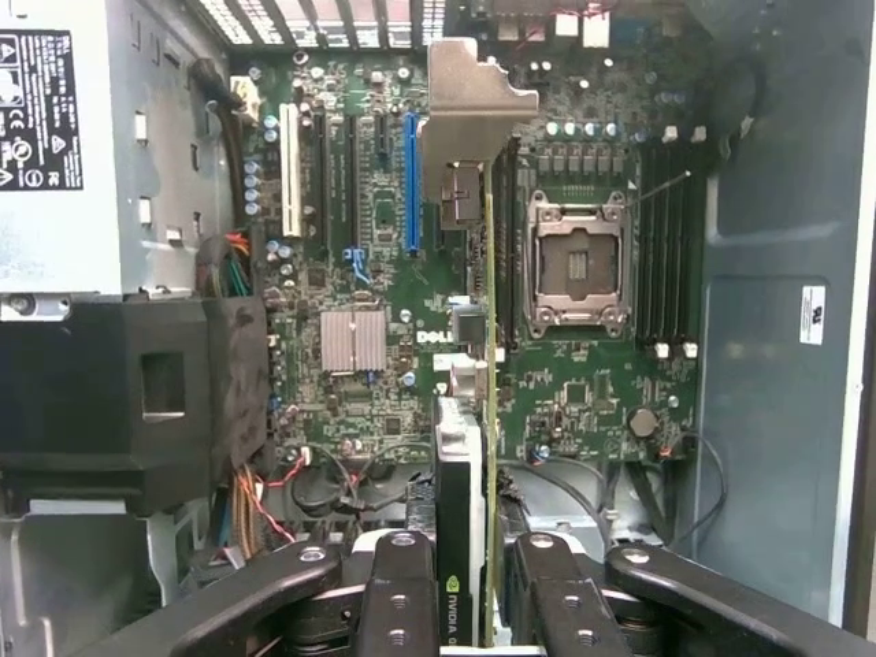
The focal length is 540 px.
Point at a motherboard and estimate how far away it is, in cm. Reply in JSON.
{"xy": [371, 397], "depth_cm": 38.5}
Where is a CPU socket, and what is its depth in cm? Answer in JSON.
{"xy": [576, 264], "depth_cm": 37.8}
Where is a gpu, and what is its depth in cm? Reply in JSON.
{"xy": [466, 452], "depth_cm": 12.7}
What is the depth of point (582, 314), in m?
0.380
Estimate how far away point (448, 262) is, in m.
0.377
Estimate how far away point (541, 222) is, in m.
0.371
